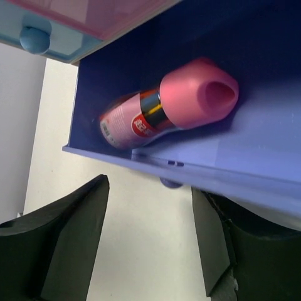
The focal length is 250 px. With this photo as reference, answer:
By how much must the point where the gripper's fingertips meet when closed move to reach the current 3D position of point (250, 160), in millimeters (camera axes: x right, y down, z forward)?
(67, -12, 10)

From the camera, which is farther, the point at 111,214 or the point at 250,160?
the point at 111,214

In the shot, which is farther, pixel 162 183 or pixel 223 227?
pixel 162 183

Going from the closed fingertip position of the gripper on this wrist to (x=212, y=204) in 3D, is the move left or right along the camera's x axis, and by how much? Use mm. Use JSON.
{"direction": "right", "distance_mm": 25}

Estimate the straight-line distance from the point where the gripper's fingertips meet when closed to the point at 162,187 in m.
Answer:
0.084

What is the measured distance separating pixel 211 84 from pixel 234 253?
10.9 cm

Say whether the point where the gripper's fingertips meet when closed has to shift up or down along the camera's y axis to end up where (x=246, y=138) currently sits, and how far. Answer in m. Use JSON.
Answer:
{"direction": "up", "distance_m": 0.027}

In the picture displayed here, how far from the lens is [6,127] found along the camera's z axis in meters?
0.747

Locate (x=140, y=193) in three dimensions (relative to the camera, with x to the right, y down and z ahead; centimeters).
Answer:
(-1.1, 4.6, 26.0)

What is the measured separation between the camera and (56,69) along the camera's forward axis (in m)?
0.630

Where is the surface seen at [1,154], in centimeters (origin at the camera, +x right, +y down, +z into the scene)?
(-44.9, 1.3, 75.2)

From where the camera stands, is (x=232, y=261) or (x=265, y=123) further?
(x=265, y=123)

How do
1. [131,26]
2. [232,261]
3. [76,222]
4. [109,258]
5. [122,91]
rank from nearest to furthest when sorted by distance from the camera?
1. [232,261]
2. [76,222]
3. [131,26]
4. [122,91]
5. [109,258]

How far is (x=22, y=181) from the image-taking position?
79.5 centimetres

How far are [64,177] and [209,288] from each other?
41.6 centimetres

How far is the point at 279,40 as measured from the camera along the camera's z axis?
0.496ft

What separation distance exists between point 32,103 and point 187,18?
2.234ft

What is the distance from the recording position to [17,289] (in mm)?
61

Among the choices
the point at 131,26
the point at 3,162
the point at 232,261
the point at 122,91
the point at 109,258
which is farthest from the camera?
the point at 3,162

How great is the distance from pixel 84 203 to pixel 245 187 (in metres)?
0.064

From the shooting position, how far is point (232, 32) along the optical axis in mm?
180

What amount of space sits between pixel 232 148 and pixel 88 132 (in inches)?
5.32

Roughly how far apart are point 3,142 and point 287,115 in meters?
0.800

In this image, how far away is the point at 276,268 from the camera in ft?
0.164

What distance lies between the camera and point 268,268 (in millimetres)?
53

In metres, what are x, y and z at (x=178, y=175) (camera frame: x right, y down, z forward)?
(0.012, 0.011, 0.101)

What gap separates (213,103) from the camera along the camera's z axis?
0.510 ft
